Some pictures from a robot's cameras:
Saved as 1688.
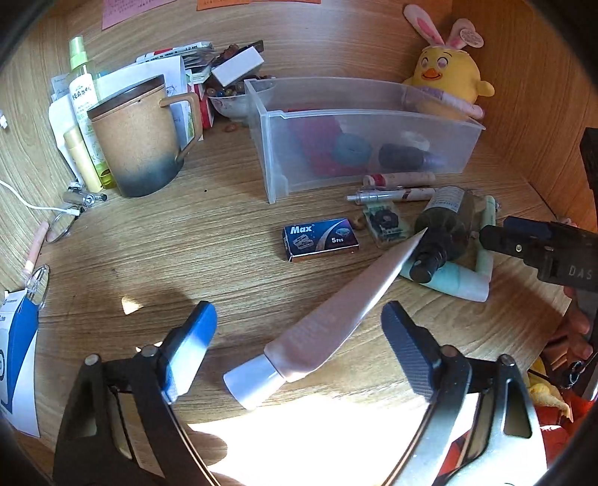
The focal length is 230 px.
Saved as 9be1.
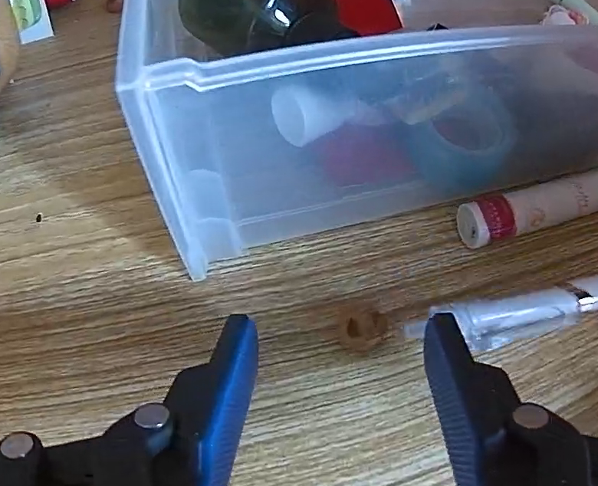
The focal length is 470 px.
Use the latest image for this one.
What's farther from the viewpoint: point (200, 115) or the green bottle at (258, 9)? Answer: the green bottle at (258, 9)
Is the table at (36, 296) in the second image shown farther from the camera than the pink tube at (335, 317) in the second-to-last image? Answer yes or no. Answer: yes
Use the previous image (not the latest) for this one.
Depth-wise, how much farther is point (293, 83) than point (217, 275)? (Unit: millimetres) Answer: approx. 100 mm
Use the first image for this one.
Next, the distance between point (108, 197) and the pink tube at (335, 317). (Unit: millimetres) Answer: approx. 290 mm
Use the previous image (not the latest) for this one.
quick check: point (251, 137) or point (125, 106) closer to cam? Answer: point (125, 106)
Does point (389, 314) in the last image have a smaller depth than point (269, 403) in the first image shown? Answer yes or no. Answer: no
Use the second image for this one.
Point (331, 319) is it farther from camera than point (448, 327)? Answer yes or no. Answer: yes
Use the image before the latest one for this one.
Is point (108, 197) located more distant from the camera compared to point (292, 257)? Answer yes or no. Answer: yes
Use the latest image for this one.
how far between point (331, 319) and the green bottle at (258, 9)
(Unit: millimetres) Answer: approx. 101 mm
